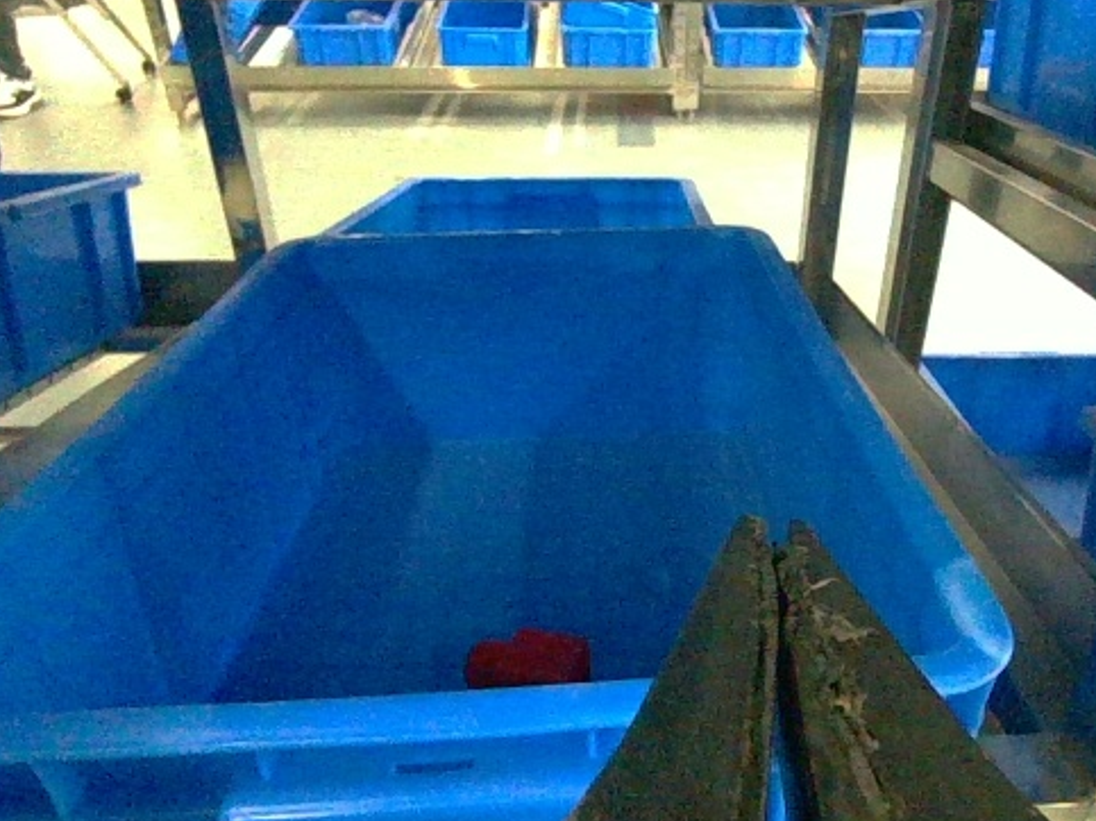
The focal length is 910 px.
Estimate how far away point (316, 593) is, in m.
0.529
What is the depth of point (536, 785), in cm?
23.2
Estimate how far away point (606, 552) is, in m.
0.575
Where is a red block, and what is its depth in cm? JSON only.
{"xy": [527, 656], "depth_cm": 43.6}
